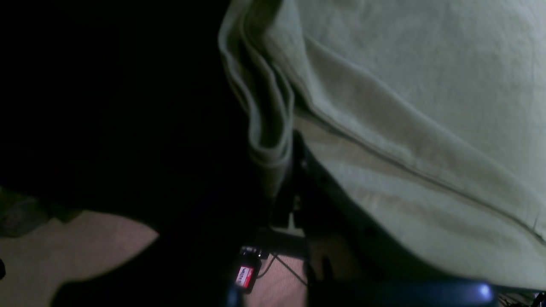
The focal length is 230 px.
Question: How far is pixel <377, 237> from me, looking through this camera? Tell me briefly.
Answer: Roughly 60 millimetres.

Question: How far is pixel <373, 250> from where the picture was taken? Tell me briefly.
Answer: About 57 millimetres.

Question: what is distance of pixel <342, 239> to the camera
Tell me briefly.
Answer: It's 65 millimetres away.

Question: How far from the camera would you say pixel <358, 233> is? Tell me briefly.
Answer: It's about 61 millimetres away.

Question: I want to know how far pixel <360, 220> is from the camera. Tell me briefly.
Answer: It's 65 millimetres away.

